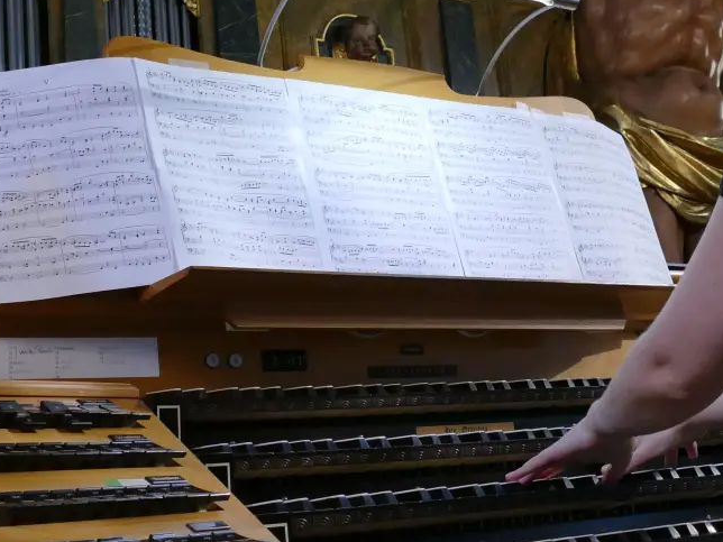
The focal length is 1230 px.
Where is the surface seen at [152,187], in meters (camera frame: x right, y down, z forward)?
(-0.39, -0.16, 2.29)

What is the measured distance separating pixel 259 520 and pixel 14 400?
1.45 feet

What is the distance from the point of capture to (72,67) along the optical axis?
2.42 metres

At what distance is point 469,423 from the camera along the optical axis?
242cm

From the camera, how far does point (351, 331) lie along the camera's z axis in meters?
2.50

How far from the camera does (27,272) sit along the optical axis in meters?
2.18

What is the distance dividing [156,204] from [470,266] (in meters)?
0.67

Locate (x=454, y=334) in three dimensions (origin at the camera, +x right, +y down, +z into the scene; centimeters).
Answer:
(20, 14, 267)

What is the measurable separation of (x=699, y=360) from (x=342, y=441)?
3.22 feet

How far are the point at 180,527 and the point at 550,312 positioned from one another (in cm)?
128

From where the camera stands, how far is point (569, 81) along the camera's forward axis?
5.17 m

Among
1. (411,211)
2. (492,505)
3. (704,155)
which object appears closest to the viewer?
(492,505)

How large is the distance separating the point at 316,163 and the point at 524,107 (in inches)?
29.4

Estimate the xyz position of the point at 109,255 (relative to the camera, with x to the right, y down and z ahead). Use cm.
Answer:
(-45, -3, 220)

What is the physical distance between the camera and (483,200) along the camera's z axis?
272cm

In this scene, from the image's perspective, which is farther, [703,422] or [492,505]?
[492,505]

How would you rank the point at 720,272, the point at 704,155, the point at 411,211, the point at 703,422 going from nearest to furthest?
the point at 720,272
the point at 703,422
the point at 411,211
the point at 704,155

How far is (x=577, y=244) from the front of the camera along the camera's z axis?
9.06ft

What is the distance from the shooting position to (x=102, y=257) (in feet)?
7.22

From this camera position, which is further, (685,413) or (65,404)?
(65,404)

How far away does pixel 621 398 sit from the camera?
137 centimetres

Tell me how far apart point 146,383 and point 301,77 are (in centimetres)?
83

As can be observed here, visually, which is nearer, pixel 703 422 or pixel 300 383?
pixel 703 422
